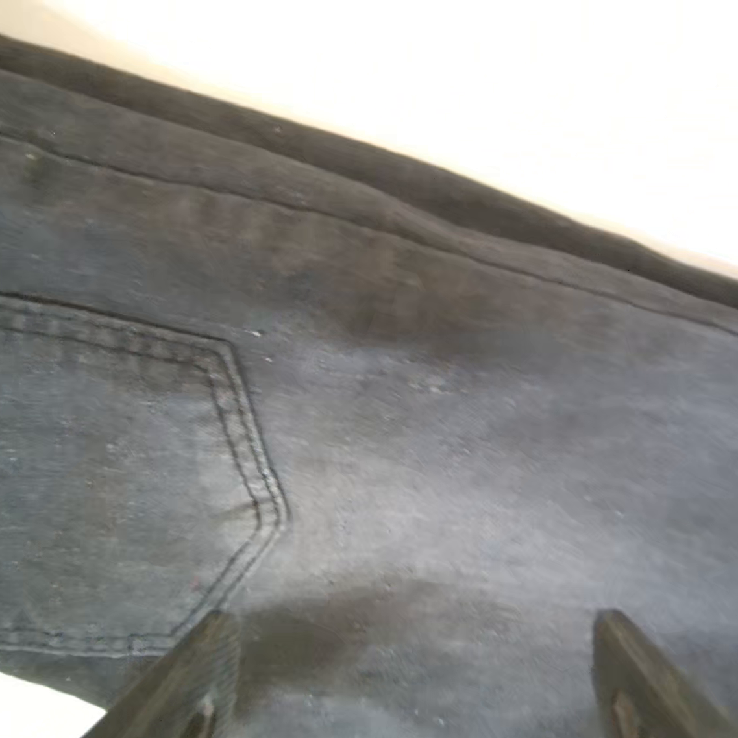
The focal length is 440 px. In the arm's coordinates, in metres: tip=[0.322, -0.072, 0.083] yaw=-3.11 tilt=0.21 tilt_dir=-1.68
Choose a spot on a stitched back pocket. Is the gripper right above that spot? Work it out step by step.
Stitched back pocket: at (29, 471)
Spot straight below the gripper: (406, 497)
Offset right in the image ~ -0.118 m
Offset up in the image ~ 0.016 m
Image right, in the arm's axes = (cos(yaw), sin(yaw)) = (cos(-3.11), sin(-3.11)) = (-1.000, -0.032)
Image up, in the arm's axes = (-sin(yaw), cos(yaw)) = (0.032, -1.000)
Move = offset right * image right + offset up * image up = -0.118 * (-1.000, -0.032) + 0.016 * (0.032, -1.000) = (0.119, -0.012) m
New position = tip + move = (0.322, -0.072) + (0.119, -0.012) = (0.441, -0.084) m
Distance to move = sqrt(0.119**2 + (-0.012)**2) = 0.120 m
Lined up (within 0.02 m)? 0.120 >= 0.02, so no
